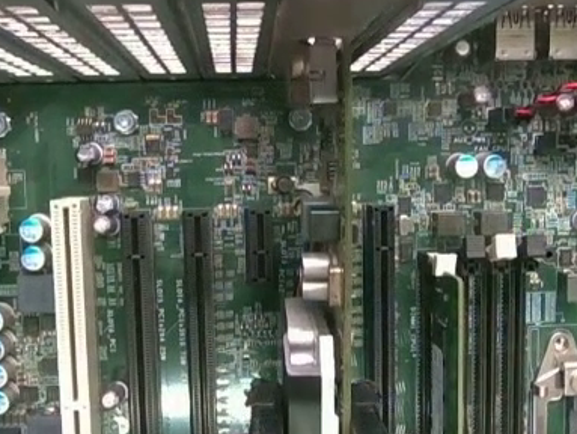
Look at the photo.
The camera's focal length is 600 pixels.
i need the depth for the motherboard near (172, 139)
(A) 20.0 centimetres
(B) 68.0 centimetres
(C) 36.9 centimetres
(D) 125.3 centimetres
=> (A) 20.0 centimetres
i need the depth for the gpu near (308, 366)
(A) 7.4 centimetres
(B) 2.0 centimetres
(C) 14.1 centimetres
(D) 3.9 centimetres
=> (C) 14.1 centimetres
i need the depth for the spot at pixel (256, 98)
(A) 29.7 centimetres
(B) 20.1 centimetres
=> (B) 20.1 centimetres
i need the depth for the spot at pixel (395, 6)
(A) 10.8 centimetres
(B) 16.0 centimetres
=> (A) 10.8 centimetres
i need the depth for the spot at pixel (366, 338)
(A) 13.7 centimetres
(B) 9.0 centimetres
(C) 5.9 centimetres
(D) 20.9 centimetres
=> (D) 20.9 centimetres
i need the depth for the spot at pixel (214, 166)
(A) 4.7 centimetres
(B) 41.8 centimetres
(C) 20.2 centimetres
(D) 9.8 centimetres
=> (C) 20.2 centimetres
